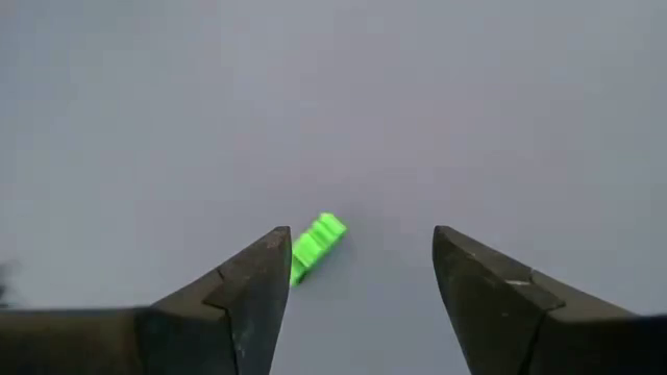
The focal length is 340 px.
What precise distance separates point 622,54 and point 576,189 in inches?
2.77

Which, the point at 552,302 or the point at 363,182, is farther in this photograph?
the point at 363,182

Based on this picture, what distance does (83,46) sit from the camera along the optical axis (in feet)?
0.615

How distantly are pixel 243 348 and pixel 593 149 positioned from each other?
16.6cm

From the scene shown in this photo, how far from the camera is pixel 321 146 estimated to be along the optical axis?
0.532ft

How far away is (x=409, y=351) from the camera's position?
0.459ft

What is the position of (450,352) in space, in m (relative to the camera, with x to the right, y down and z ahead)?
(0.049, 0.069, 0.138)

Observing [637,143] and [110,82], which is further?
[110,82]

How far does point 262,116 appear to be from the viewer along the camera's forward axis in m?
0.168

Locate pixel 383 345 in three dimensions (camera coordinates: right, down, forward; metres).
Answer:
(0.021, 0.067, 0.141)

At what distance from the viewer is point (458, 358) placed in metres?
0.137

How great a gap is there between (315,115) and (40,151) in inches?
5.77

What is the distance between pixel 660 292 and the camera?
13.5 cm

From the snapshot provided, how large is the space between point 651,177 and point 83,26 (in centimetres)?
29.6

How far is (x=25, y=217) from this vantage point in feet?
0.555

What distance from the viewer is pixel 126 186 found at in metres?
0.167

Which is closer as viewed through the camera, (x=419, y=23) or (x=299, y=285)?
(x=299, y=285)

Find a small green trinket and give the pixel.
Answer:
(315, 245)
